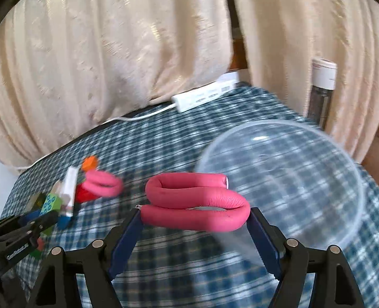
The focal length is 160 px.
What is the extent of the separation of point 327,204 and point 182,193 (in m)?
0.186

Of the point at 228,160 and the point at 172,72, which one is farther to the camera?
the point at 172,72

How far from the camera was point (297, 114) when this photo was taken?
30.0 cm

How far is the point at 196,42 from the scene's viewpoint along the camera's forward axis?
0.315 metres

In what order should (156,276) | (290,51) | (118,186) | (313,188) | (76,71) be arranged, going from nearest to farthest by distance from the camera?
(156,276), (313,188), (118,186), (290,51), (76,71)

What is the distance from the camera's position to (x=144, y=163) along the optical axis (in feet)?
0.951

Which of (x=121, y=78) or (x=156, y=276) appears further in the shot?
(x=121, y=78)

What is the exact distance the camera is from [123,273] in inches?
5.57

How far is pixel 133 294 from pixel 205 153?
0.203m

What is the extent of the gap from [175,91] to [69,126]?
427 millimetres

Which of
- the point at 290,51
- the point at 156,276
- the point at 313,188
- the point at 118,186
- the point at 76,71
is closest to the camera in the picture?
the point at 156,276

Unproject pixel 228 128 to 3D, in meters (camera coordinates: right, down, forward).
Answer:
(0.077, -0.050, 0.312)

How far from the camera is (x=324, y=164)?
0.187 meters

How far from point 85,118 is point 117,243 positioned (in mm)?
556

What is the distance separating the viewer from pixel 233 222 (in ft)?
0.309

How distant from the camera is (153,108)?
48.5 centimetres

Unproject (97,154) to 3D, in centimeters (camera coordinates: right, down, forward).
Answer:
(-23.7, -0.3, 37.1)

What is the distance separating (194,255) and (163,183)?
92 millimetres

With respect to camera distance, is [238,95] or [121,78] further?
[238,95]

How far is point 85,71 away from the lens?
386 mm

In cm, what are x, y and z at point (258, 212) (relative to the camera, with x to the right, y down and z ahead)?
(4.5, 3.8, 9.4)

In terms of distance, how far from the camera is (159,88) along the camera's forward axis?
1.533ft

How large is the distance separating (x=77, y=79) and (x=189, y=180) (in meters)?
0.524
